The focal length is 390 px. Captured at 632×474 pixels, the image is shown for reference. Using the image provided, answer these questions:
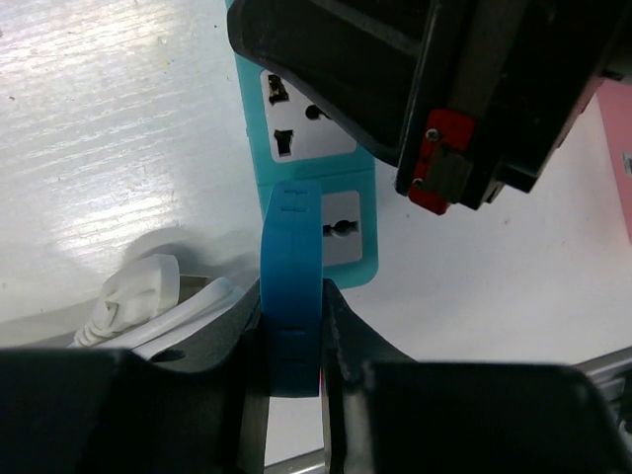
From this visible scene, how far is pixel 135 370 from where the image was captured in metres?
0.037

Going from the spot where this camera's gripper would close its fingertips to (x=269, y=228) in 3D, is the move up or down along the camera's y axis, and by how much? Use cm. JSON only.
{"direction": "up", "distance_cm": 2.1}

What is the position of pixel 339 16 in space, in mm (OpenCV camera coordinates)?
(6, -51, 87)

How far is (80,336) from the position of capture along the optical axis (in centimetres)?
17.1

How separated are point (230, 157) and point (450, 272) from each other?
0.451 ft

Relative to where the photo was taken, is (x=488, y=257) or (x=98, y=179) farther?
(x=488, y=257)

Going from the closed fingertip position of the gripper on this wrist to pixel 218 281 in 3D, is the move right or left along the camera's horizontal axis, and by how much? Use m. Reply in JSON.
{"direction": "left", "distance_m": 0.037}

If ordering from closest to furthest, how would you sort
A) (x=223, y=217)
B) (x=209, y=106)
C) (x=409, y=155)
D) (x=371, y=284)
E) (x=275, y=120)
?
(x=409, y=155) < (x=275, y=120) < (x=209, y=106) < (x=223, y=217) < (x=371, y=284)

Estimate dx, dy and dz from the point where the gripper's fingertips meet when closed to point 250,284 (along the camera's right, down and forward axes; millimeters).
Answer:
(-28, 6, 54)

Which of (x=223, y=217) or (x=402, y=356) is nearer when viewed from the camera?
(x=402, y=356)

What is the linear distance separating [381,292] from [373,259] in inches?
2.76

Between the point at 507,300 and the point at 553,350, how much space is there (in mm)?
67

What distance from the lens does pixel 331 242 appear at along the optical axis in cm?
14.8

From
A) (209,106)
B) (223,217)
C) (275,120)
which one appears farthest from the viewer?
(223,217)

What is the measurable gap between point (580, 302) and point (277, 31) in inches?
10.05

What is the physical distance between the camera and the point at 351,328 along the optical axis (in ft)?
0.309

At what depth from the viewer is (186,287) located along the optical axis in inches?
6.95

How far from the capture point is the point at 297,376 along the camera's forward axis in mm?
108

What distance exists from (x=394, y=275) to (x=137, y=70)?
15.7 cm

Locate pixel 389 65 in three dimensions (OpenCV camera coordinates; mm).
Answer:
(16, -38, 84)

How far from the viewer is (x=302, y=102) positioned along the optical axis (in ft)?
0.440

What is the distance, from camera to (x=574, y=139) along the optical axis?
0.646 feet

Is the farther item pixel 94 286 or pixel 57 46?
pixel 94 286

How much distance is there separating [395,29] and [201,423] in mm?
77

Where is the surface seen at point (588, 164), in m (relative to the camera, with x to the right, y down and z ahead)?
(0.147, -0.040, 0.205)

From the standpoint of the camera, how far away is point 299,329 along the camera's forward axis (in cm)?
10.3

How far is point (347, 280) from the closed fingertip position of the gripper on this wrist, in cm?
2.0
